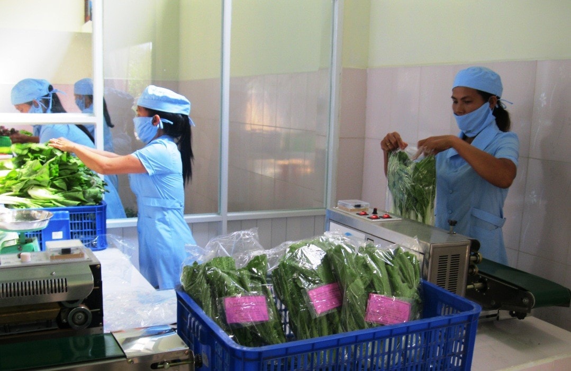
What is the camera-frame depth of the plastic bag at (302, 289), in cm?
134.8
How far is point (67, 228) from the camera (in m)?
2.611
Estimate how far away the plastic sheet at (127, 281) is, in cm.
200.8
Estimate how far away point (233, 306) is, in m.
1.303
